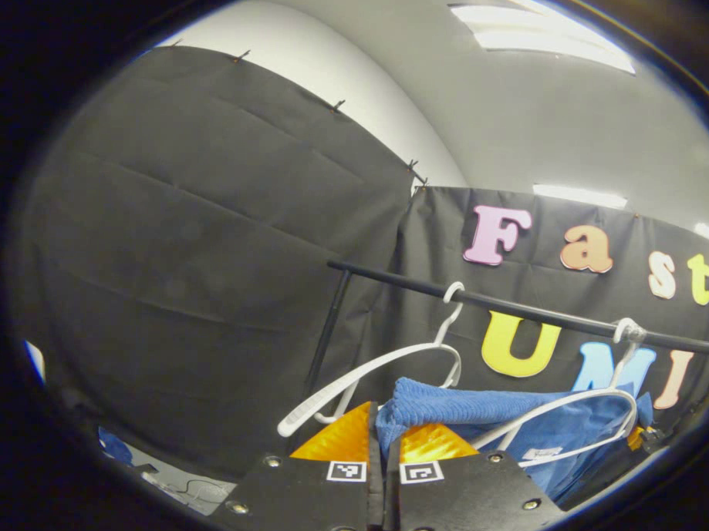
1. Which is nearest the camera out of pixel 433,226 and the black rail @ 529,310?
black rail @ 529,310
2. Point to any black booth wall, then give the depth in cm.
197,262, 66 cm
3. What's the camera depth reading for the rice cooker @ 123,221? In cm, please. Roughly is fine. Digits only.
can't see any rice cooker
